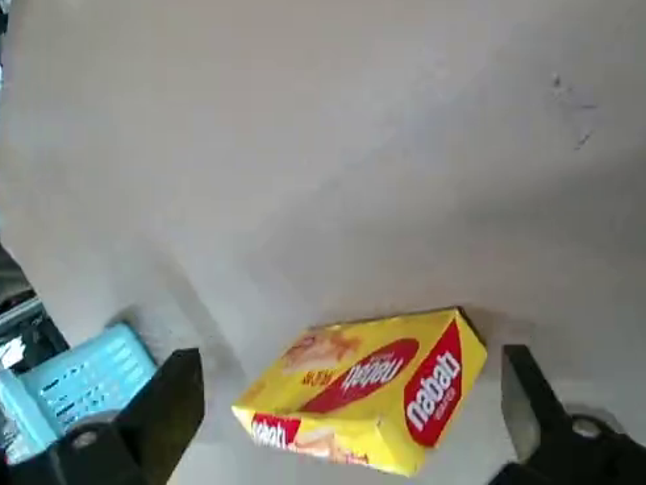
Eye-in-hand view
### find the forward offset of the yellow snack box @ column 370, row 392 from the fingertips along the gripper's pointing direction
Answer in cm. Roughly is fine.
13 cm

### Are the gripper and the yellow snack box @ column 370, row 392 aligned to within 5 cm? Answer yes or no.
No

